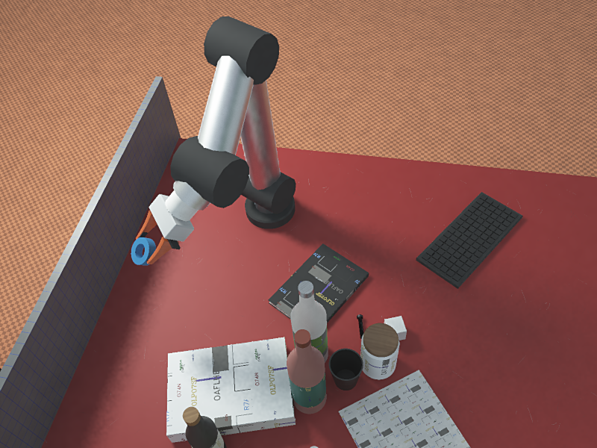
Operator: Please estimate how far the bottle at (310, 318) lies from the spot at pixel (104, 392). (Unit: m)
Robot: 0.5
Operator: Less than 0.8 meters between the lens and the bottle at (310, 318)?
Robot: No.
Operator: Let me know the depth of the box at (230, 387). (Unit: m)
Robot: 1.3
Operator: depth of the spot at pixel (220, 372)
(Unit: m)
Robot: 1.3
